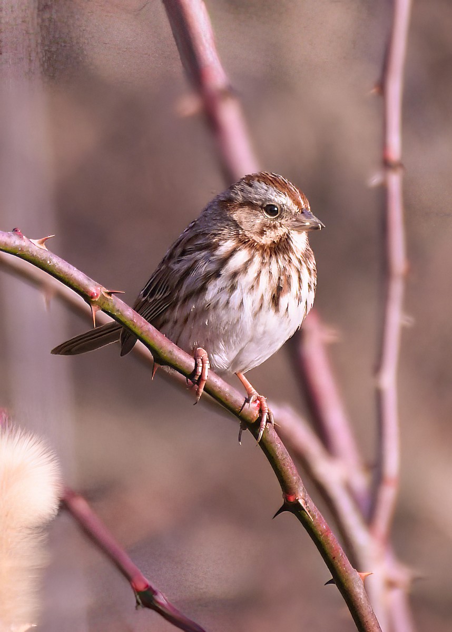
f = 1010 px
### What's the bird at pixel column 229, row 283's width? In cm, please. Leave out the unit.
6.3

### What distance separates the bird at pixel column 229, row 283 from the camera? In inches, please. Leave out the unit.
16.5

